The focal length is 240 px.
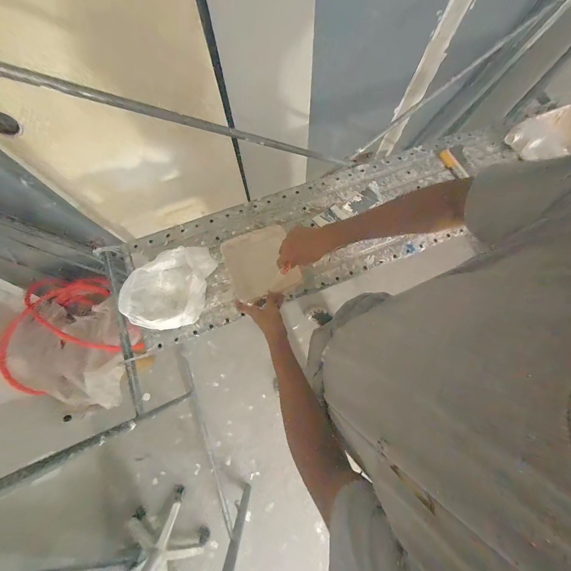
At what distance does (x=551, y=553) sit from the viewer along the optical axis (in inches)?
5.15

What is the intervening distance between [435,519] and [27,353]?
1605 millimetres

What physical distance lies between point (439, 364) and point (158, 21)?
89.9 centimetres

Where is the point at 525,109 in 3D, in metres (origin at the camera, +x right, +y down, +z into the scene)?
(0.897, -0.657, 0.905)

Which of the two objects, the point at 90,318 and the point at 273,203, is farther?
the point at 90,318

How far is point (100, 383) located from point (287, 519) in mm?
1175

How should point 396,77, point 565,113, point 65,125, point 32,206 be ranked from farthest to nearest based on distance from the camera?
point 396,77
point 32,206
point 565,113
point 65,125

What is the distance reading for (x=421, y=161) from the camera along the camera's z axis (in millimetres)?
865

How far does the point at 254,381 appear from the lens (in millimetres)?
1499

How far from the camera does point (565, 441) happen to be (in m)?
0.148

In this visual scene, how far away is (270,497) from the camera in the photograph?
4.249 ft

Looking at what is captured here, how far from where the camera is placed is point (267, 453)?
135.9 centimetres

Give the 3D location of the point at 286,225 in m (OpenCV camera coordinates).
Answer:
(0.002, -0.206, 0.830)

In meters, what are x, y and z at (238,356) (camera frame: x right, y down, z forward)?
(-0.292, 0.445, 1.517)

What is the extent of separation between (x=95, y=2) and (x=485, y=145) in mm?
1166

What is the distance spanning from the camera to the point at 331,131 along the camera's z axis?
1.314m

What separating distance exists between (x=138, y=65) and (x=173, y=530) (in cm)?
185.9

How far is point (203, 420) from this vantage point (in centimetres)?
132.8

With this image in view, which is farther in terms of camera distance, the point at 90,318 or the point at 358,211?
the point at 90,318

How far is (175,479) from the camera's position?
131.4 centimetres

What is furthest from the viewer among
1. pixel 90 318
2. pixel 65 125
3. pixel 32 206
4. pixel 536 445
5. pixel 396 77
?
pixel 90 318

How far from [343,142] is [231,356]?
1424 mm
